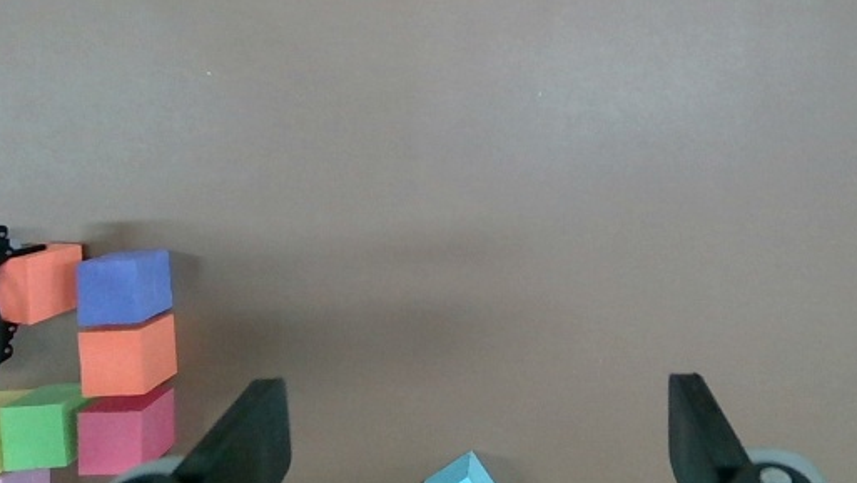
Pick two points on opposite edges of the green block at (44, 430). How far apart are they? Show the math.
Actual size ≈ 7.8 cm
Opposite edges: (41, 387), (48, 467)
Apparent size = √((48 − 41)² + (467 − 387)²) = 80 px
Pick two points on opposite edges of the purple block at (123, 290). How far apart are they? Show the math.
Actual size ≈ 6.7 cm
Opposite edges: (122, 253), (125, 325)
Apparent size = √((125 − 122)² + (325 − 253)²) = 72 px
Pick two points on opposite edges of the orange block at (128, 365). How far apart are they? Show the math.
Actual size ≈ 6.4 cm
Opposite edges: (125, 326), (131, 395)
Apparent size = √((131 − 125)² + (395 − 326)²) = 69 px
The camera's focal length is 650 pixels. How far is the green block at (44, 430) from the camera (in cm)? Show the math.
Depth = focal length × actual size ÷ apparent size = 650 × 7.8 ÷ 80 = 63.4 cm
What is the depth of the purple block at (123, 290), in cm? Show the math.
Depth = focal length × actual size ÷ apparent size = 650 × 6.7 ÷ 72 = 60.5 cm
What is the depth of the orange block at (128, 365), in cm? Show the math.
Depth = focal length × actual size ÷ apparent size = 650 × 6.4 ÷ 69 = 60.3 cm
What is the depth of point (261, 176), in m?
0.662
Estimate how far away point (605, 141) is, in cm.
65.9
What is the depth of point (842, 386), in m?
0.660
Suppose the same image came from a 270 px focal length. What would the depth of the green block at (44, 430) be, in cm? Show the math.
Depth = focal length × actual size ÷ apparent size = 270 × 7.8 ÷ 80 = 26.3 cm
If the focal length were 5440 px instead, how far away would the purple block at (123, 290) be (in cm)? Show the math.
Depth = focal length × actual size ÷ apparent size = 5440 × 6.7 ÷ 72 = 506.2 cm
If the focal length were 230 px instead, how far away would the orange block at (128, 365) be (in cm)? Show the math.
Depth = focal length × actual size ÷ apparent size = 230 × 6.4 ÷ 69 = 21.3 cm
